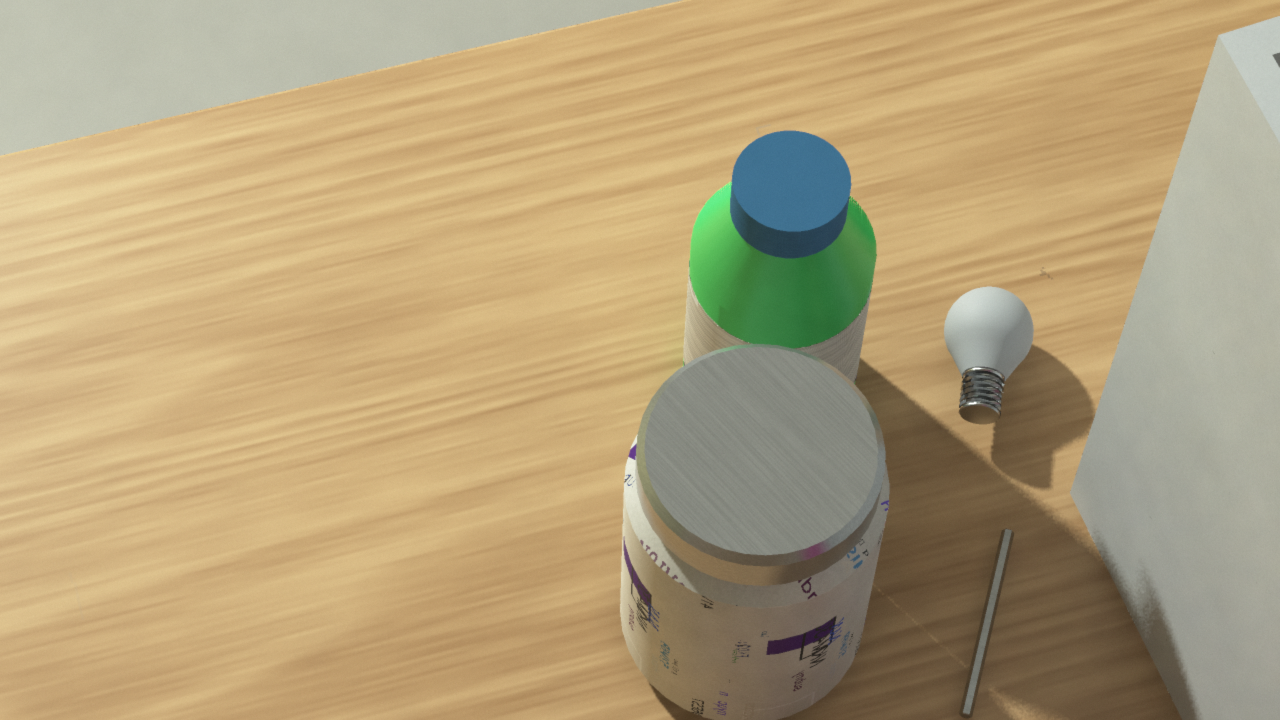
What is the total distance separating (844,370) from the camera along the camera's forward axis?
80.9cm

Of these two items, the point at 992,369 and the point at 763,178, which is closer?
the point at 763,178

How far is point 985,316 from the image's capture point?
83.3cm

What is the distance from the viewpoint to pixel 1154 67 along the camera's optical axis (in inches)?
35.57

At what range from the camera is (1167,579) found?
0.779m

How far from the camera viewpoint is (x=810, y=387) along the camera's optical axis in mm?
734

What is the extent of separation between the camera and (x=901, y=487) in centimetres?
83.4

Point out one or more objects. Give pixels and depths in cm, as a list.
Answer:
- bulb (986,347): 83.2 cm

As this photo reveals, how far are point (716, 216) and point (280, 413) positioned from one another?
0.147 meters

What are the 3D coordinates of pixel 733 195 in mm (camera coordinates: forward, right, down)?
(755, 23, -41)

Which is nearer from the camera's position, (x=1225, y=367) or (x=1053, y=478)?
(x=1225, y=367)

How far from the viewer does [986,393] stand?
2.720 feet

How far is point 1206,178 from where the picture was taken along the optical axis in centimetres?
67.1

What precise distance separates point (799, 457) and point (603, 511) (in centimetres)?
11.6

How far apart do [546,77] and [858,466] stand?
0.221 m

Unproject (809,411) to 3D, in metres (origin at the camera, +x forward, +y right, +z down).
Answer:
(0.731, 0.041, 0.013)

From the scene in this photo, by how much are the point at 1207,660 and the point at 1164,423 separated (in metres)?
0.067

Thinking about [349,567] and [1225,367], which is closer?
[1225,367]
